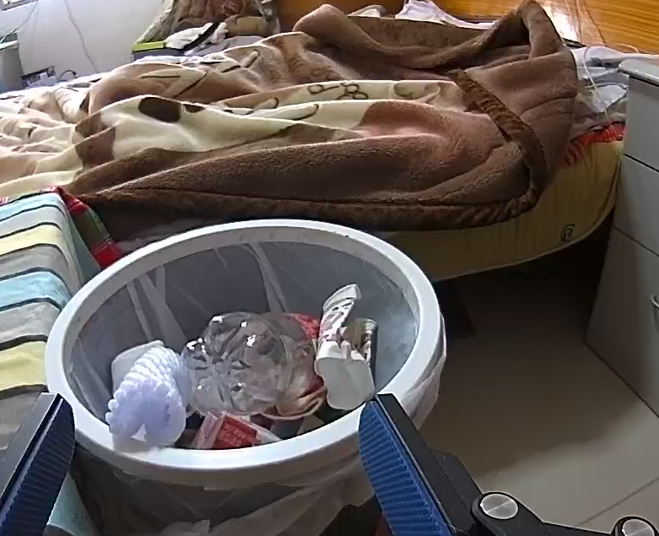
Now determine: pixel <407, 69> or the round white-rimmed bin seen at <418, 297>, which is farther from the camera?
Pixel <407, 69> is more distant.
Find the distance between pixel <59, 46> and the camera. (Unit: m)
Around 2.364 m.
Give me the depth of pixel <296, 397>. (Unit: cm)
It's 33.1 cm away.
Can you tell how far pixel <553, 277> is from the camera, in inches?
Maybe 48.6 in.
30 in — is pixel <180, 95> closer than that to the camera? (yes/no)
No
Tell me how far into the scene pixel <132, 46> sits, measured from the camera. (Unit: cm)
Estimated at 228.8 cm.
